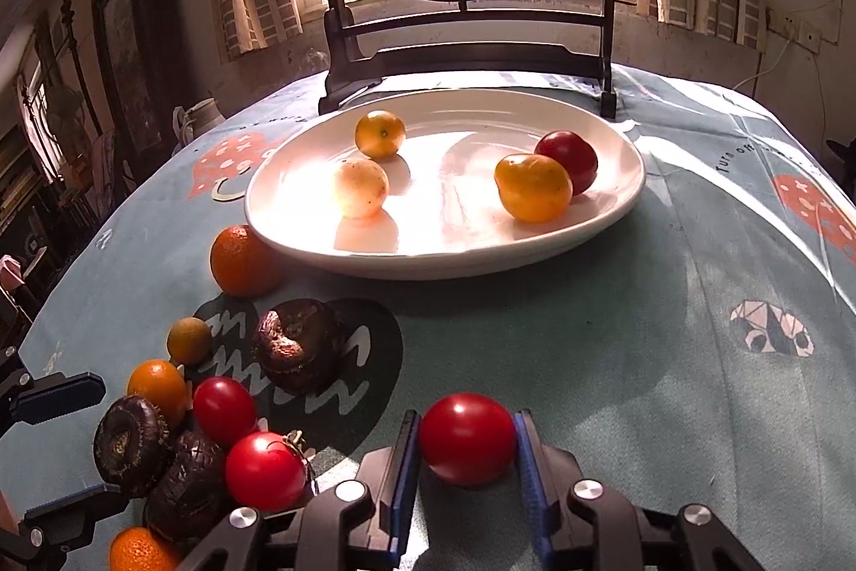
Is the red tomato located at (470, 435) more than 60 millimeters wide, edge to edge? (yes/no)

No

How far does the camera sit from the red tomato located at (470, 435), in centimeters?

10.4

